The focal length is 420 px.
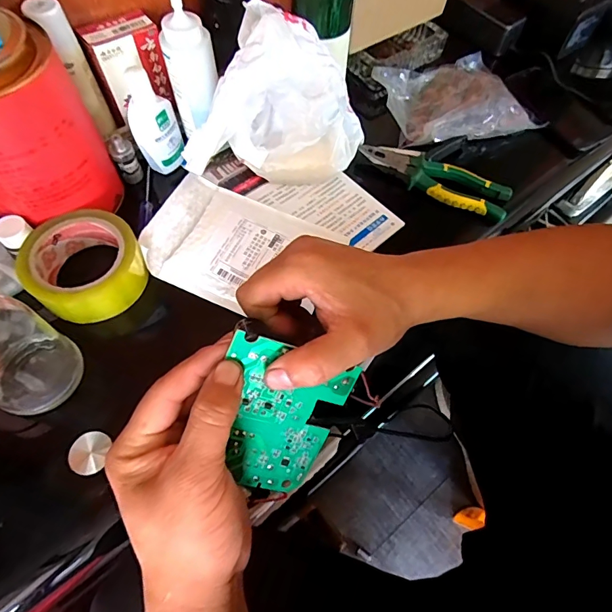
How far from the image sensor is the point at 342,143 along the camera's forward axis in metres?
0.48

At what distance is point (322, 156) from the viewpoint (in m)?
0.47

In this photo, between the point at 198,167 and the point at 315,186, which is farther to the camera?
the point at 315,186

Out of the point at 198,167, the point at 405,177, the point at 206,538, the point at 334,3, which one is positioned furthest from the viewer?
the point at 405,177

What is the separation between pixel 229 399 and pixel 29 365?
0.915 feet

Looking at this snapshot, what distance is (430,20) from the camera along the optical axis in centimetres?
58.7

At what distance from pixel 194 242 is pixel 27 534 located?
68.0 cm

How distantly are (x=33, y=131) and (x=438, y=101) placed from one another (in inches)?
17.40

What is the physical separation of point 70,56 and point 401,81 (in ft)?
1.23

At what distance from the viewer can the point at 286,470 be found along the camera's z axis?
281mm

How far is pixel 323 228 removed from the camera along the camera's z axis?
0.45 metres

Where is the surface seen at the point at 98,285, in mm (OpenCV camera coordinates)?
(-189, -19, 399)

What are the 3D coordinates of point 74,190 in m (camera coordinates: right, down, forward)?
(-0.226, -0.114, 0.425)

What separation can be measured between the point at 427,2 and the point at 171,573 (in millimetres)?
692

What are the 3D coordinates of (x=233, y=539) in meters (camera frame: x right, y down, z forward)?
(-0.036, 0.118, 0.221)

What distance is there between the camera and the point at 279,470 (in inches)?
11.02

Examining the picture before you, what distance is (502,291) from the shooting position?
11.41 inches

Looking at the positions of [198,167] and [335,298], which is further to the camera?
[198,167]

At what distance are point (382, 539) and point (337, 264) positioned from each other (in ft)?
1.98

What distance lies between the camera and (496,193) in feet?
1.62

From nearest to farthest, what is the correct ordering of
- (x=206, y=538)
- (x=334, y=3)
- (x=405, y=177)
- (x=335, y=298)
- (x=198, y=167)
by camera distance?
(x=206, y=538), (x=335, y=298), (x=198, y=167), (x=334, y=3), (x=405, y=177)

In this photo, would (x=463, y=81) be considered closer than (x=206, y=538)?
No

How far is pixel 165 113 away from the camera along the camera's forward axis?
1.522 feet
